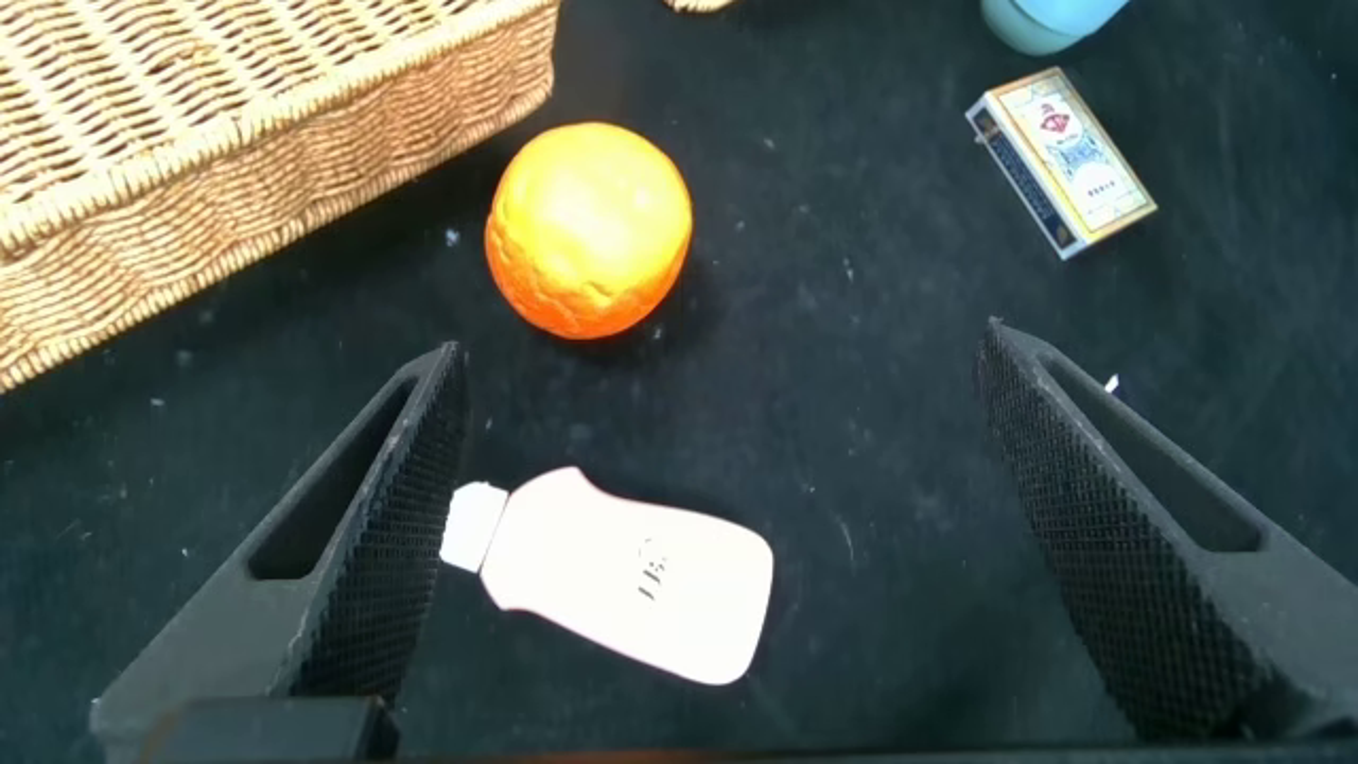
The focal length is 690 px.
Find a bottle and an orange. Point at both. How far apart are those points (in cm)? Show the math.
Bottle: pixel (643, 574), depth ≈ 22.4 cm
Orange: pixel (590, 211), depth ≈ 21.8 cm
Difference in the image plane ≈ 11.8 cm
Depth difference = 22.4 - 21.8 = 0.6 cm
Distance = sqrt(difference in the image plane^2 + depth difference^2) = sqrt(11.8^2 + 0.6^2) = 11.8 cm
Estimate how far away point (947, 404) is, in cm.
31.3
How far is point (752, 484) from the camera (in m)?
0.275
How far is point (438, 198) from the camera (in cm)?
27.8
